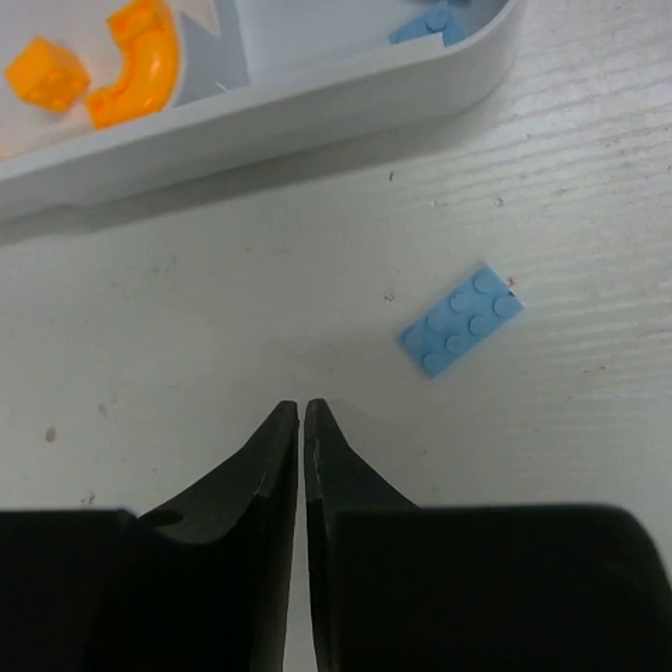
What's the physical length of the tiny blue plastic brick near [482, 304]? Estimated 32 millimetres.
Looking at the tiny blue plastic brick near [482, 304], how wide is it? About 15 millimetres.
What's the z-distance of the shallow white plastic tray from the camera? Maybe 109 millimetres.
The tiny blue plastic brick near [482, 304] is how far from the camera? It's about 147 millimetres away.
